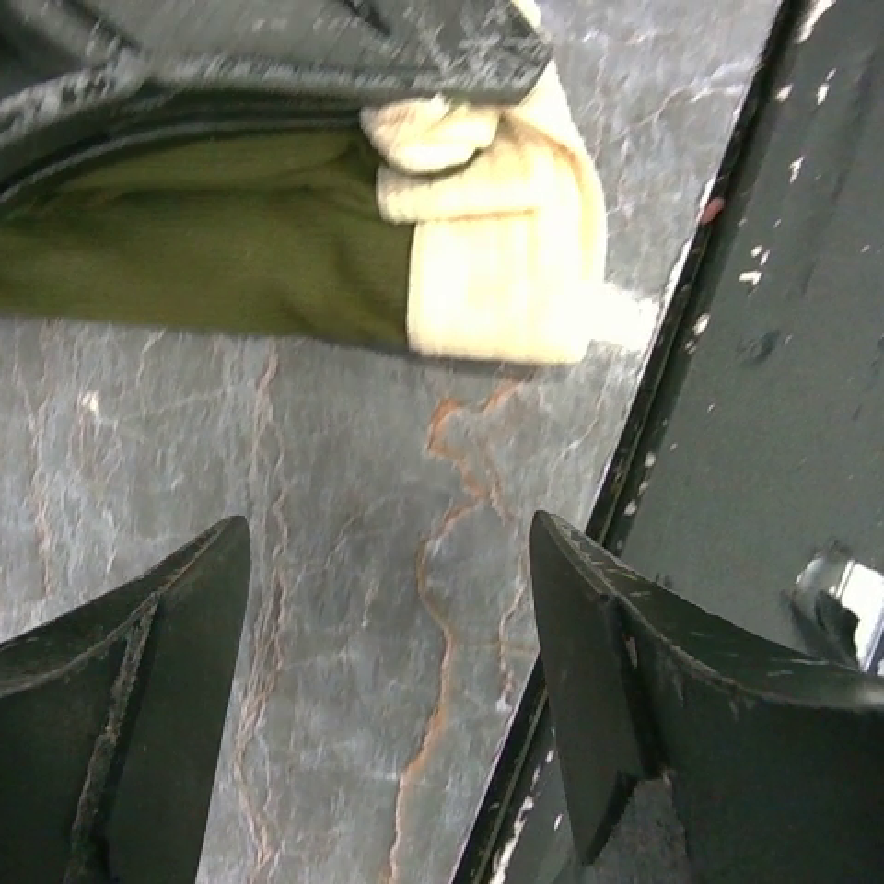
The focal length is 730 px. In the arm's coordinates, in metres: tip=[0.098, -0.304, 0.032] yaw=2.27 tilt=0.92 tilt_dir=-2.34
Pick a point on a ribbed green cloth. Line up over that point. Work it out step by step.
Ribbed green cloth: pixel (258, 234)
Where the gripper would land: (403, 527)
Offset right in the image ~ -0.029 m
Offset up in the image ~ 0.066 m
Image right, in the arm's axes = (cos(yaw), sin(yaw)) = (cos(2.27), sin(2.27)) = (-0.644, 0.765)
Image up, in the arm's axes = (-sin(yaw), cos(yaw)) = (-0.765, -0.644)
Move = offset right * image right + offset up * image up = -0.029 * (-0.644, 0.765) + 0.066 * (-0.765, -0.644) = (-0.032, -0.065) m
Target = tip + move = (0.098, -0.304) + (-0.032, -0.065) = (0.066, -0.369) m
Length of the move = sqrt((-0.032)**2 + (-0.065)**2) = 0.072 m
Lined up before the move (within 0.02 m)? 0.072 >= 0.02, so no
